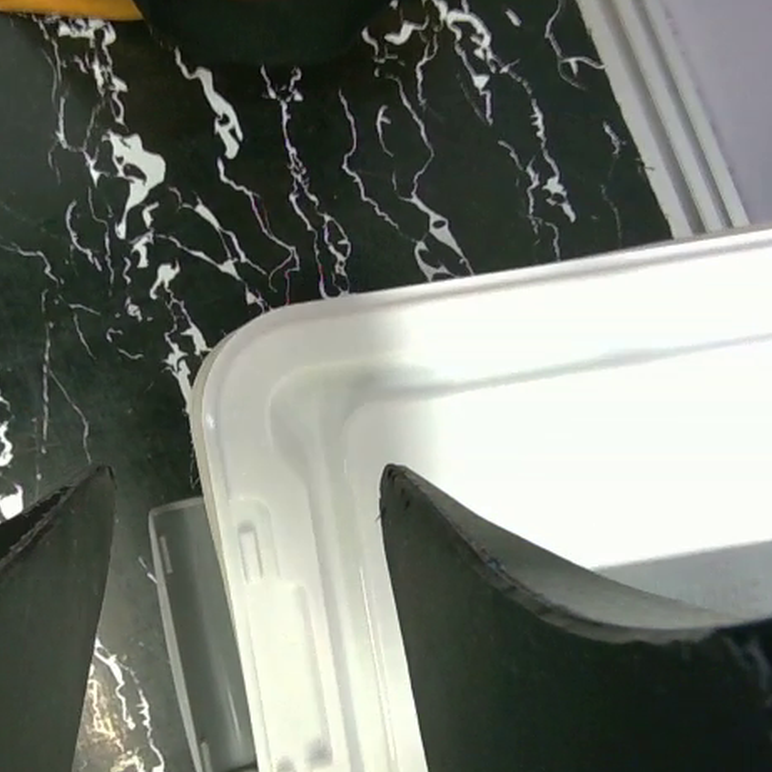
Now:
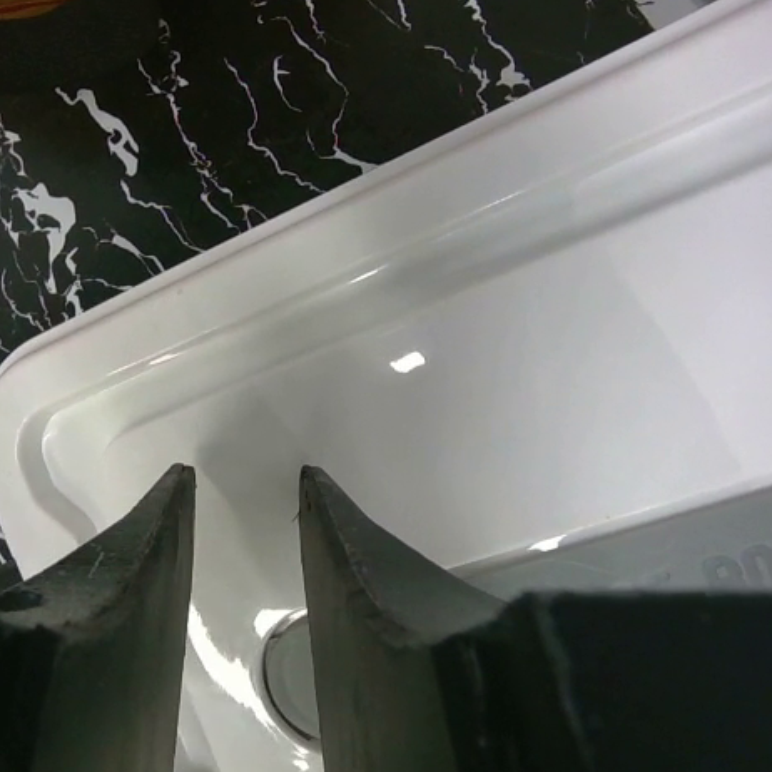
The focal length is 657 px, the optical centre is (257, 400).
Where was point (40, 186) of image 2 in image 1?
[136, 137]
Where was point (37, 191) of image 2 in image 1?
[131, 141]
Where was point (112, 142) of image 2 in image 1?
[219, 124]
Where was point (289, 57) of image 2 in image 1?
[393, 110]
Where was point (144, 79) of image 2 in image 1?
[263, 82]
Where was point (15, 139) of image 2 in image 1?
[122, 88]
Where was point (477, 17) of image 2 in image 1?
[539, 135]
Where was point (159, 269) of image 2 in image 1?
[234, 246]
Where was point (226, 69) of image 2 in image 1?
[338, 100]
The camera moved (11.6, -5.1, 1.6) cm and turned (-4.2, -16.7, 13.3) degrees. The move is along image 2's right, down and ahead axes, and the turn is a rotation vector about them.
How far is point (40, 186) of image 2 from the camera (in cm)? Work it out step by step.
In image 1: (136, 137)
Lens distortion: small
With the camera's turn undone = (136, 137) rotated by (4.2, 16.7, -13.3) degrees = (263, 100)
Parallax in x = 263 - 40 = 223 px
Pixels from centre = 263 - 257 = 6 px
Depth = (focal length * move right - pixels from centre * move ahead) / parallax = (657 * 11.6 - 6 * 1.6) / 223 = (7621.2 - 9.6) / 223 = 7611.6 / 223 = 34.1 cm
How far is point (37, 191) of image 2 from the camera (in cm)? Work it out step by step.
In image 1: (131, 141)
Lens distortion: small
With the camera's turn undone = (131, 141) rotated by (4.2, 16.7, -13.3) degrees = (260, 106)
Parallax in x = 260 - 37 = 223 px
Pixels from centre = 260 - 257 = 3 px
Depth = (focal length * move right - pixels from centre * move ahead) / parallax = (657 * 11.6 - 3 * 1.6) / 223 = (7621.2 - 4.8) / 223 = 7616.4 / 223 = 34.2 cm
